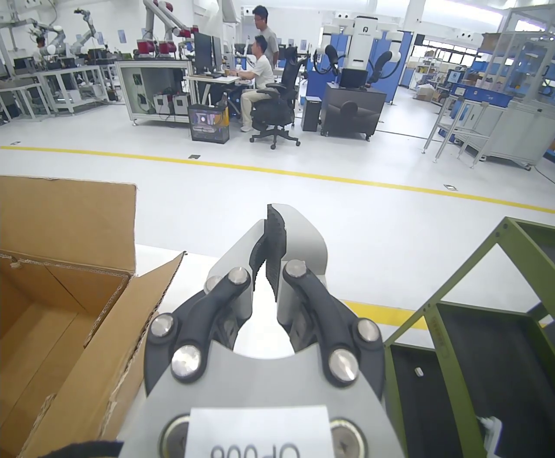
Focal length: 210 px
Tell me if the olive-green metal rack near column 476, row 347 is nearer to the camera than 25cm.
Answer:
nope
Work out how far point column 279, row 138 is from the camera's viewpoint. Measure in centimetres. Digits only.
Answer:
293
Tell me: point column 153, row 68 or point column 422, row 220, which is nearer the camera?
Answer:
point column 422, row 220
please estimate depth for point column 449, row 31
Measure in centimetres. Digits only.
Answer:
421
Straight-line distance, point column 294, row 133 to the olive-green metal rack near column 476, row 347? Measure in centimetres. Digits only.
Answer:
312
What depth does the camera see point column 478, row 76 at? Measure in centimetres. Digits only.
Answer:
340
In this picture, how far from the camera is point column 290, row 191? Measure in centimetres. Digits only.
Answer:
192
